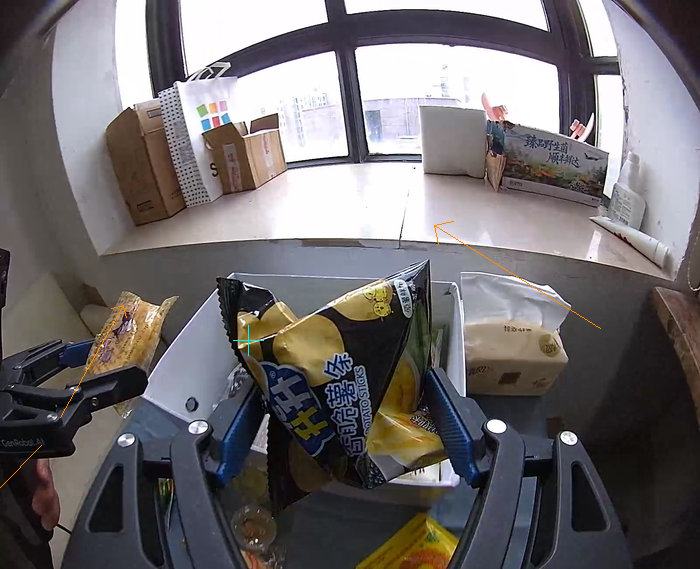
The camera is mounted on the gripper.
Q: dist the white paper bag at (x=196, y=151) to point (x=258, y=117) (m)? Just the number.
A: 0.29
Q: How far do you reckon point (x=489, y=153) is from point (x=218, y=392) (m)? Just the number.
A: 0.68
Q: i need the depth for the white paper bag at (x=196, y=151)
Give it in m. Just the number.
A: 0.58
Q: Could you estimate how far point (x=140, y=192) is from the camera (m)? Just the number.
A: 0.61
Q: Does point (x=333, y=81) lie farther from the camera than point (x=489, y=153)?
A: Yes
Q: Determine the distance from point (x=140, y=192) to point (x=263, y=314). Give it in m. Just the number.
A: 0.87
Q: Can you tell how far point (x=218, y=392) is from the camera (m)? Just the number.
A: 0.32
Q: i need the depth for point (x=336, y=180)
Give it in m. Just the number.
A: 0.62
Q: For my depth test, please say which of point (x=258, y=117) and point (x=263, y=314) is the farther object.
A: point (x=258, y=117)
